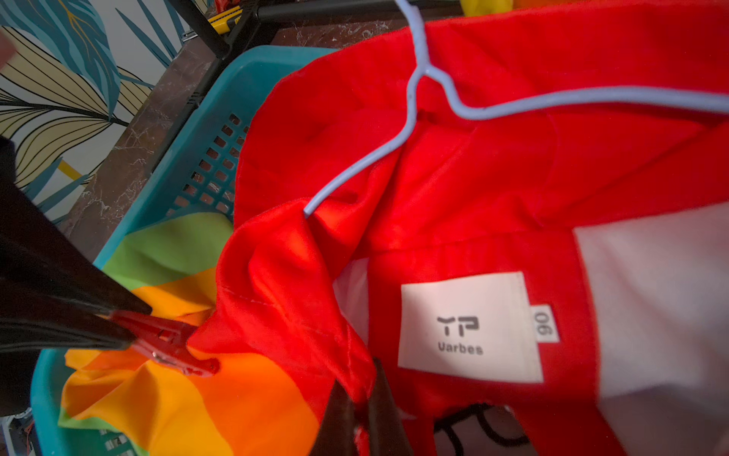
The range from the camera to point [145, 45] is 0.528 meters.
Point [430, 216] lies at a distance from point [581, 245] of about 0.054 meters.
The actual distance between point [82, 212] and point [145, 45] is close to 0.339 meters.
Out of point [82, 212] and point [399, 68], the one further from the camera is point [82, 212].
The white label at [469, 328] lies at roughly 0.100 meters from the camera.
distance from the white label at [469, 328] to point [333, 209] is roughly 0.070 meters
